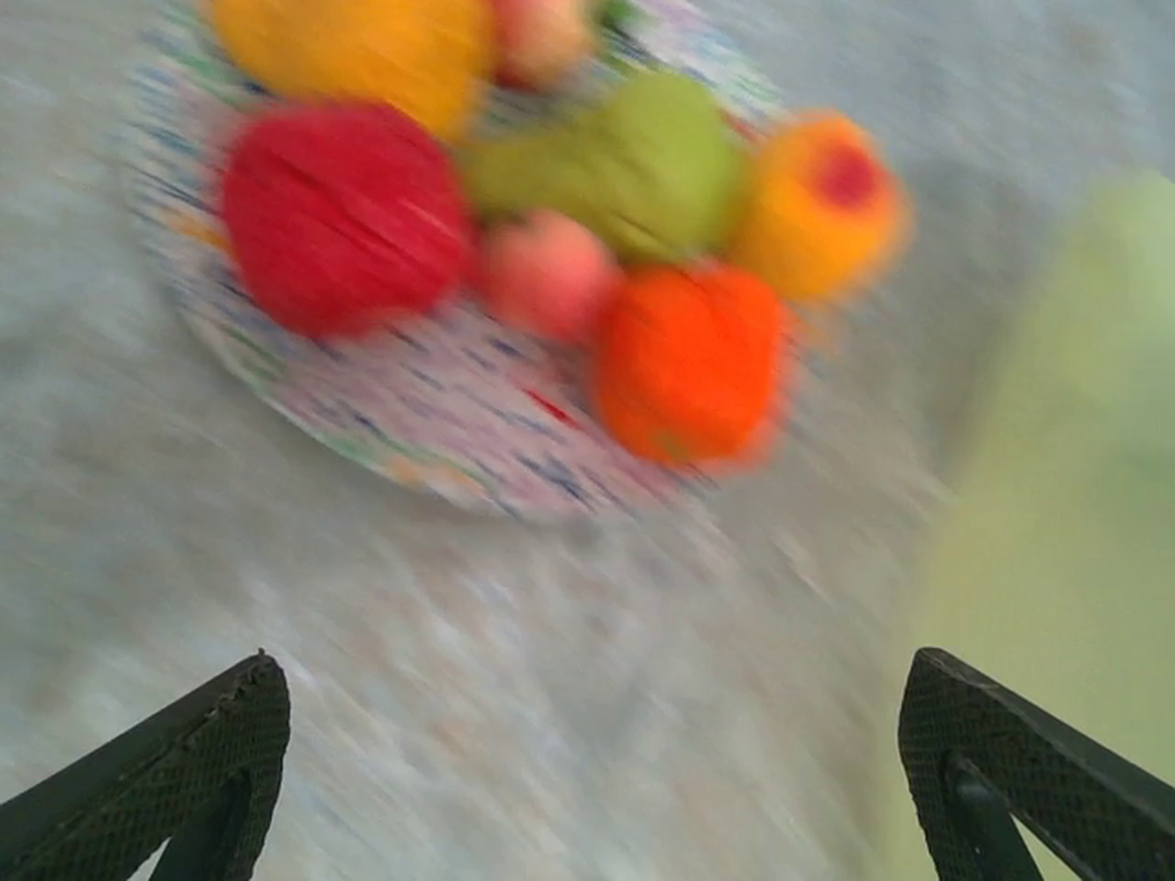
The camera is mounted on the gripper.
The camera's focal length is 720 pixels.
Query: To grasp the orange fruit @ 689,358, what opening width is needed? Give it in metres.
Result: 0.056 metres
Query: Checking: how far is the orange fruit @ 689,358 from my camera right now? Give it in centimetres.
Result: 19.6 centimetres
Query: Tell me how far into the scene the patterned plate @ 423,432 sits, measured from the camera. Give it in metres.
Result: 0.218 metres
